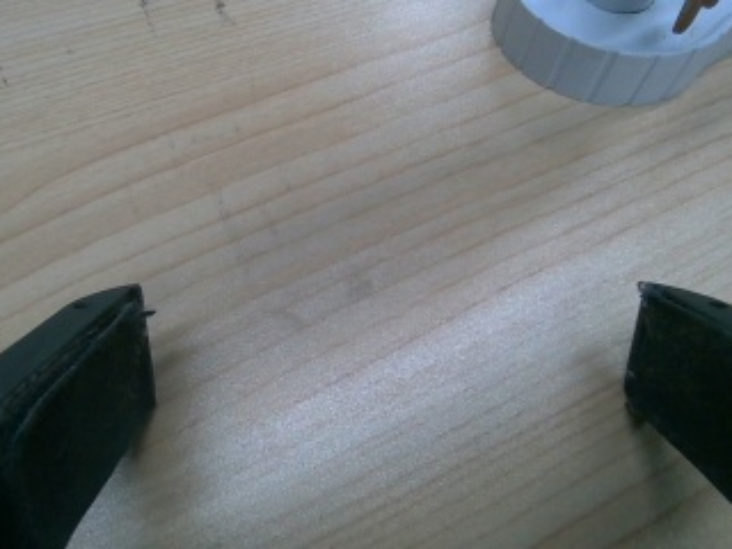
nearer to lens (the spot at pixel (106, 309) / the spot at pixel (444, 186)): The spot at pixel (106, 309).
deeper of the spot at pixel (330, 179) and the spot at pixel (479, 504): The spot at pixel (330, 179).
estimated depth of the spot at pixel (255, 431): 3.6 inches.
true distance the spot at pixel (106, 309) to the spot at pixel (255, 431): 1.4 inches.
